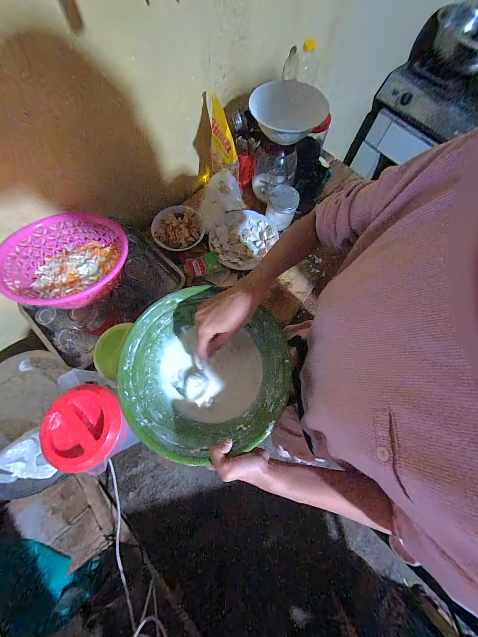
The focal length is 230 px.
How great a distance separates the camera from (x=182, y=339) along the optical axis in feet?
1.38

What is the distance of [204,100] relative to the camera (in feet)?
2.08

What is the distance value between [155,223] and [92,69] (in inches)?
13.24

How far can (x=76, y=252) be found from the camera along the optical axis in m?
0.58

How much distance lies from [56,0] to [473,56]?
6.423 ft

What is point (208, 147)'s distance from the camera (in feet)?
2.40

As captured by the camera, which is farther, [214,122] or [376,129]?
[376,129]

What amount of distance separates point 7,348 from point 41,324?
0.36m

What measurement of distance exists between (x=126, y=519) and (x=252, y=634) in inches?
26.82

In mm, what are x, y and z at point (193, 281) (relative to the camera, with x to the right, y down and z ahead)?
(-134, -111, 694)

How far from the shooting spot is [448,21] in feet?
4.14

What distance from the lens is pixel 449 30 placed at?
128.4 centimetres

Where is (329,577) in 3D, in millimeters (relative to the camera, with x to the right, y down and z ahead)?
(424, 1219, 1104)

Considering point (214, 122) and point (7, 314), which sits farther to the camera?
point (7, 314)

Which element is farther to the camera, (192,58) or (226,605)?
(226,605)

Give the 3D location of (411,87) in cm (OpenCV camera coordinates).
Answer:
(97.9, -131.1, 133.0)

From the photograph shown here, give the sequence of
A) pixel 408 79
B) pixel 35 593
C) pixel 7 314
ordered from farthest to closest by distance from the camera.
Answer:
pixel 408 79 > pixel 35 593 > pixel 7 314

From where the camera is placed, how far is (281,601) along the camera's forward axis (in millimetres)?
1031

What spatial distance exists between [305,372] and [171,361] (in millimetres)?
227

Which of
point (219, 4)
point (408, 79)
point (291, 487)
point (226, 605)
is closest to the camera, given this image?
point (291, 487)

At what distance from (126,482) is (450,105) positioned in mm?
2738

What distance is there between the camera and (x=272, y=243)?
73.1cm

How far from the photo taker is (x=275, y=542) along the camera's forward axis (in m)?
1.24
